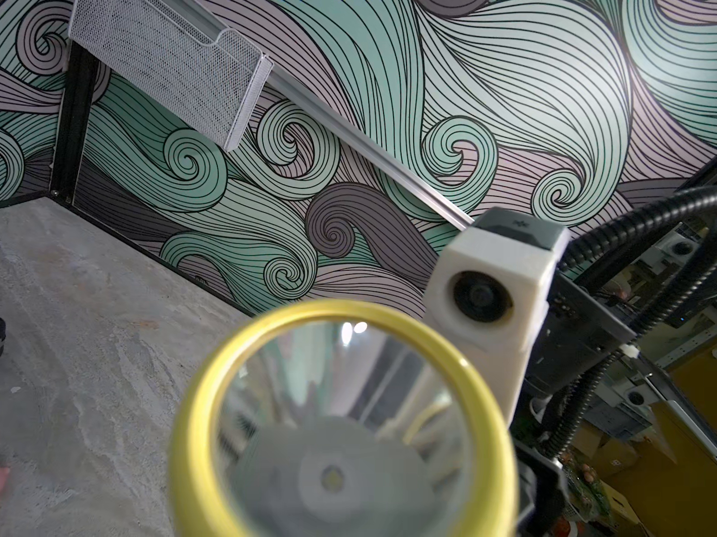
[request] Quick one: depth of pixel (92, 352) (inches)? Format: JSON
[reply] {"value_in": 15.3}
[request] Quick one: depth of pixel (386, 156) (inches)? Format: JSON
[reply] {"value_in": 22.4}
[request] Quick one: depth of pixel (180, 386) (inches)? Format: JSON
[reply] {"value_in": 17.2}
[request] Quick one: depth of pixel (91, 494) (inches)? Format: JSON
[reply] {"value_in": 11.5}
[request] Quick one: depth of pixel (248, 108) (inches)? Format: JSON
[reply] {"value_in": 19.0}
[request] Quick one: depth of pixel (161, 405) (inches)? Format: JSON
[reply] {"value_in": 15.8}
